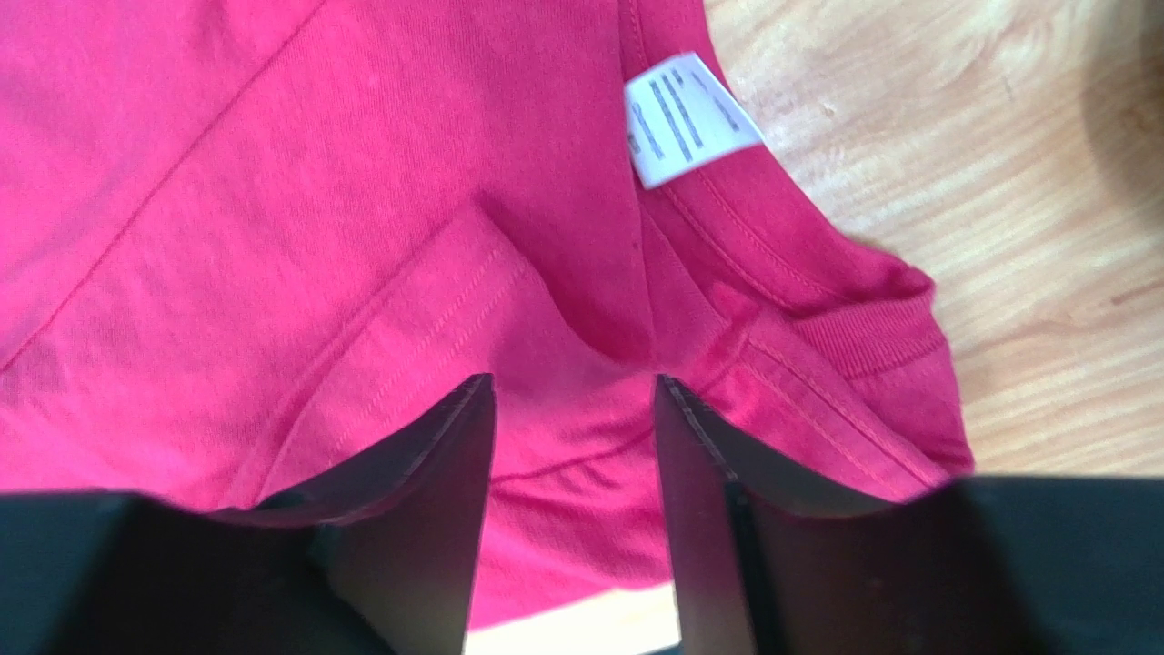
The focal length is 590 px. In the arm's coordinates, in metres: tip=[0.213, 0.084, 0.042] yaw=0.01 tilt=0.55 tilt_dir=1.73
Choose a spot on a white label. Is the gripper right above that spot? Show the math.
White label: at (683, 119)
Going straight down, the gripper lands at: (577, 371)
Error right in the image ≈ 0.027 m
Error up in the image ≈ 0.066 m
Image right, in the arm's axes = (cos(yaw), sin(yaw)) = (cos(0.01), sin(0.01)) = (1.000, 0.010)
Image up, in the arm's axes = (-sin(yaw), cos(yaw)) = (-0.010, 1.000)
Move = error right × image right + error up × image up = 0.027 × (1.000, 0.010) + 0.066 × (-0.010, 1.000) = (0.026, 0.066) m
Goal = tip + move = (0.213, 0.084) + (0.026, 0.066) = (0.239, 0.150) m
Distance to move = √(0.026² + 0.066²) = 0.071 m
Lined up (within 0.02 m)? 0.071 ≥ 0.02, so no
